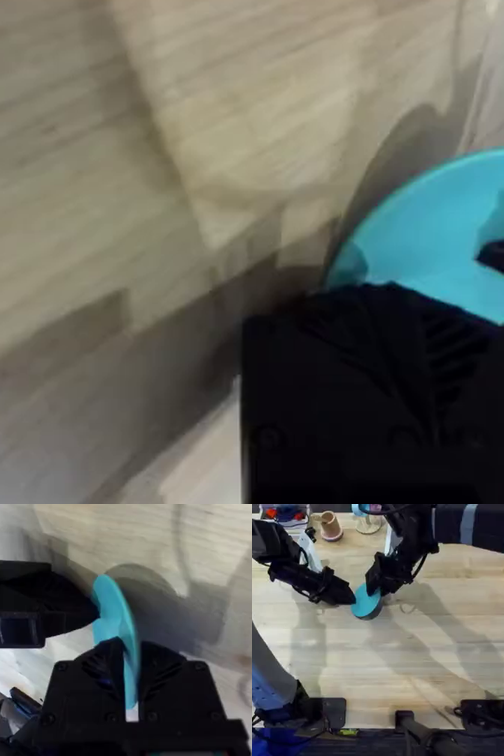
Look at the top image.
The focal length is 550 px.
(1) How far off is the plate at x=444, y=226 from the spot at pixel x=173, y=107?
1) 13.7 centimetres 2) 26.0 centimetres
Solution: 1
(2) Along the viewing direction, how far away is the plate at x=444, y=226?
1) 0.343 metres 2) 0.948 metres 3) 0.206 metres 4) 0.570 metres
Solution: 3
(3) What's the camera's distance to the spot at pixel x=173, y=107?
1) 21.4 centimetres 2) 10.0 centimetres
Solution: 2
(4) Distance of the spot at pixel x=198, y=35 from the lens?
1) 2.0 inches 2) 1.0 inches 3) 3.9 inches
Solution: 3
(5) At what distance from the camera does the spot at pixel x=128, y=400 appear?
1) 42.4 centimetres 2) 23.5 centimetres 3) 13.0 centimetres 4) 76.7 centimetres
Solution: 3
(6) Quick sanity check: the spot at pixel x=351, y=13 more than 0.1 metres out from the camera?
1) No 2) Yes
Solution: 2
